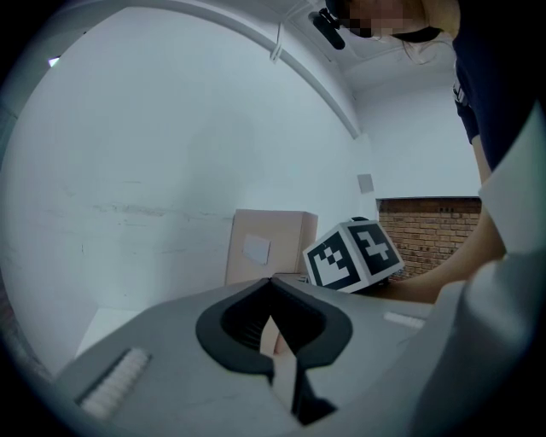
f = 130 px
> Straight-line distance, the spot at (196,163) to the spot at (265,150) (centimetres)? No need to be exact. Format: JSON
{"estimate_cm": 27}
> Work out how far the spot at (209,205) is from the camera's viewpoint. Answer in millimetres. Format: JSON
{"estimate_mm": 356}
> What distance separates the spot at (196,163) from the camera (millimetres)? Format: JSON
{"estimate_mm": 327}
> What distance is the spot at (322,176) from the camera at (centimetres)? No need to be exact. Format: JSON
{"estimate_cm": 74}
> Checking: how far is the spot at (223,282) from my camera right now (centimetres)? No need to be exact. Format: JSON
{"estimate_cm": 38}
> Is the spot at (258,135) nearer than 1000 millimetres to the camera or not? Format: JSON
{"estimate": true}
